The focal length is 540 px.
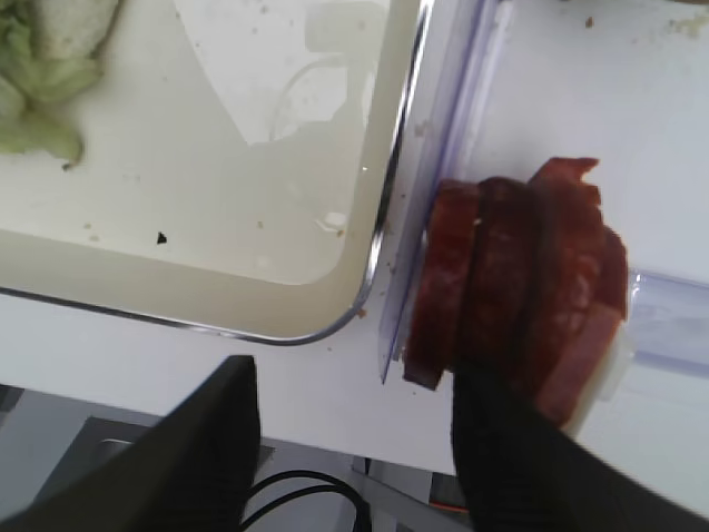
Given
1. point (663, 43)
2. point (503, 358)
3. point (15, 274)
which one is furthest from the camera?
point (15, 274)

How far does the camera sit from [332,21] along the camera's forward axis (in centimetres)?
16.3

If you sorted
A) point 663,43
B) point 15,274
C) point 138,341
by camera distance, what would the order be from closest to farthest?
point 663,43
point 15,274
point 138,341

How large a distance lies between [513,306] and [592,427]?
111mm

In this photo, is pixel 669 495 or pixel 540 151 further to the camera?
pixel 669 495

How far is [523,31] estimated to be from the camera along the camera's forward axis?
163mm

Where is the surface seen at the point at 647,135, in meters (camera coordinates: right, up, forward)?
(0.093, 0.041, 0.172)

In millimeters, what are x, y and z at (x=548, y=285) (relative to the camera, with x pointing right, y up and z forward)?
(45, -5, 128)

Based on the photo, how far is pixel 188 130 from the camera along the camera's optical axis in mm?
178

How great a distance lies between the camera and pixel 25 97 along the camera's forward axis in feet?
0.52

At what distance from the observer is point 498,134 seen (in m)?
0.17

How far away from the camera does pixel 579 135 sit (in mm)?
173

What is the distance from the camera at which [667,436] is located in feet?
0.71

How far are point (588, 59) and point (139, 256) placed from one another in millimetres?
163

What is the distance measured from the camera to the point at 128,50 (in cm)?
16.9

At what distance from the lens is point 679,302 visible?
0.19m

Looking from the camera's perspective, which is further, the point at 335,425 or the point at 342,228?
the point at 335,425

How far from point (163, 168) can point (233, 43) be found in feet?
0.16

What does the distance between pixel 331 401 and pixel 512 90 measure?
13.4 centimetres

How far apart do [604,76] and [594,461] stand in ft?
0.42

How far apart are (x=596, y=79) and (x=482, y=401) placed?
0.390ft

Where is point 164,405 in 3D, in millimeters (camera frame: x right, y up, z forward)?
(-78, -57, 227)

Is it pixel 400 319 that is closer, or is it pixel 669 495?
pixel 400 319
